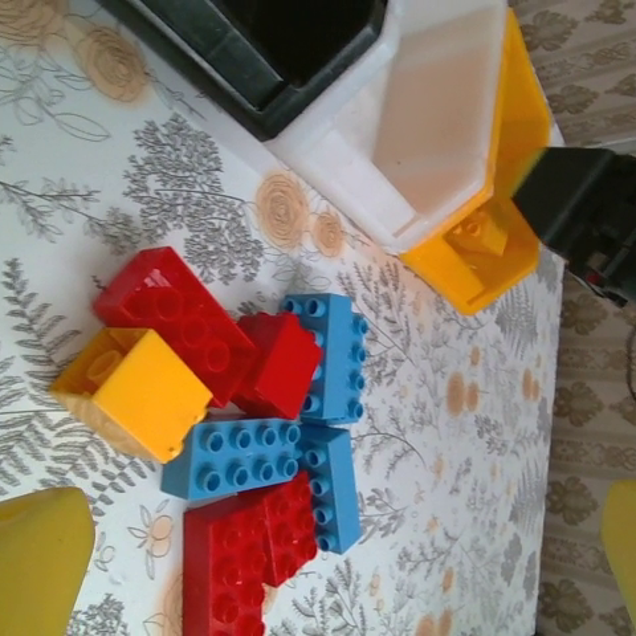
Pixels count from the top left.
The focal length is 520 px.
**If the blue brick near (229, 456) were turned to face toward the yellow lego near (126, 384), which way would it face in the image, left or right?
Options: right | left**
left

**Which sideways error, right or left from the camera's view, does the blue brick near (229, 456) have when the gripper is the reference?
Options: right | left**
left

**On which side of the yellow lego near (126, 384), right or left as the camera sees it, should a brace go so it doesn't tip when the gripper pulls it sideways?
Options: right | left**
right

